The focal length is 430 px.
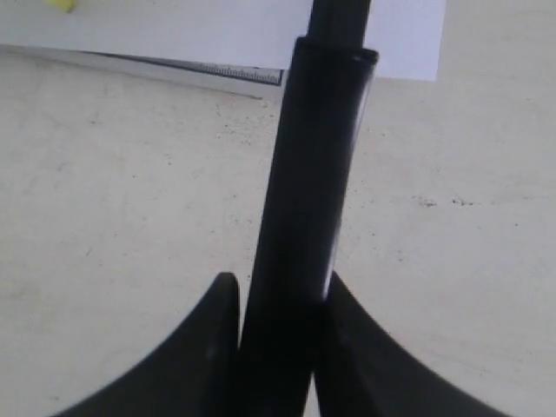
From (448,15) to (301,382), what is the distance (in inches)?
6.45

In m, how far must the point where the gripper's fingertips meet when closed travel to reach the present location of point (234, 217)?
0.088

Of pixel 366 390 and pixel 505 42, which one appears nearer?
pixel 366 390

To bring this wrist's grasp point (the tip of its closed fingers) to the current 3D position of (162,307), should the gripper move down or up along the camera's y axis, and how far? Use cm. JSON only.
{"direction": "down", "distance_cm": 2.6}

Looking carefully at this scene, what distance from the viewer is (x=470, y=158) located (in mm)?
196

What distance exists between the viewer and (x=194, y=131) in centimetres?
20.0

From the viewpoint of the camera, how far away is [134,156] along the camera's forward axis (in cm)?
20.3

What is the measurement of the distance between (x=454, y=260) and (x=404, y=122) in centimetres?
6.9

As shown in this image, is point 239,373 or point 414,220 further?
point 414,220

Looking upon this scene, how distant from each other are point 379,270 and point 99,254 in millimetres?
136

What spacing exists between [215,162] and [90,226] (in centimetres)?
6.9

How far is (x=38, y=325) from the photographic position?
217 millimetres

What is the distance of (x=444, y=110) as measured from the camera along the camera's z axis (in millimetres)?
193

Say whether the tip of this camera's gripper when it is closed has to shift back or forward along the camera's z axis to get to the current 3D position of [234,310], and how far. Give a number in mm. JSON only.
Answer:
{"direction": "back", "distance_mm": 18}

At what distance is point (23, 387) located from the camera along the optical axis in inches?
8.72

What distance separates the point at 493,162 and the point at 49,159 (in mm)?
206

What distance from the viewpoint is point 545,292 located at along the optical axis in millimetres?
203

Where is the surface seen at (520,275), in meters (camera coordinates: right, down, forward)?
(0.114, 0.040, 0.202)

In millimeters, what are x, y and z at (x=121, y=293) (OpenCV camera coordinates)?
(-77, 50, 212)

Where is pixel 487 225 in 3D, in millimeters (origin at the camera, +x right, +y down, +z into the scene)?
(97, 16, 200)

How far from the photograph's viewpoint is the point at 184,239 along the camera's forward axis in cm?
20.7

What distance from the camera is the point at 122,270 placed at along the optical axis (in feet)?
0.691

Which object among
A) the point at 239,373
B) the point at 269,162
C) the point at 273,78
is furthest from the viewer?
the point at 269,162

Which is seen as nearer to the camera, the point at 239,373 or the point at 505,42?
the point at 239,373

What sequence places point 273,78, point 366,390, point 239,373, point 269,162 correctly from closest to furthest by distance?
point 366,390
point 239,373
point 273,78
point 269,162

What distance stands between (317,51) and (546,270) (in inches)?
6.81

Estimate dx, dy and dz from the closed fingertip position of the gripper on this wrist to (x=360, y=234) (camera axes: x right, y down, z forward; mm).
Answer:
(40, -11, 83)
